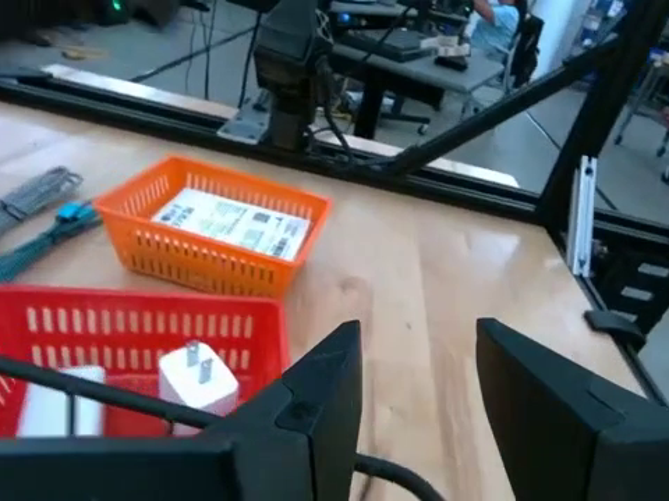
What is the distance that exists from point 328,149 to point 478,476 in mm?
450

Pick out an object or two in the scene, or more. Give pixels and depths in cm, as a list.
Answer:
- printed pale card (233,221): 38.2 cm

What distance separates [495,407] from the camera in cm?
8.9

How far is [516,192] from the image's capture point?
63.1 centimetres

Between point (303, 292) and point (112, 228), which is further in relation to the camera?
point (303, 292)

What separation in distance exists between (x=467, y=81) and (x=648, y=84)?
17.779ft

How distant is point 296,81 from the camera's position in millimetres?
523

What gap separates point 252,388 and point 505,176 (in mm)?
604

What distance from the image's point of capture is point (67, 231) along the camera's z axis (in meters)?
0.384

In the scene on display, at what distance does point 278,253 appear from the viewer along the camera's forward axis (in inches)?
14.16

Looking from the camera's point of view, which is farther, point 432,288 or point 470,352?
point 432,288

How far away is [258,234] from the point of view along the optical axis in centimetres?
37.7

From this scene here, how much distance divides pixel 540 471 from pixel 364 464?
63 mm

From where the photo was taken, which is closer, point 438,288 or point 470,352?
point 470,352

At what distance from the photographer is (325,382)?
73 mm

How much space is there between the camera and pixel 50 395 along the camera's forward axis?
230 millimetres

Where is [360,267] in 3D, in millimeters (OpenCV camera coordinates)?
(26, 17, 431)

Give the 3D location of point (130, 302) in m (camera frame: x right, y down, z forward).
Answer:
(-0.113, 0.029, 0.261)
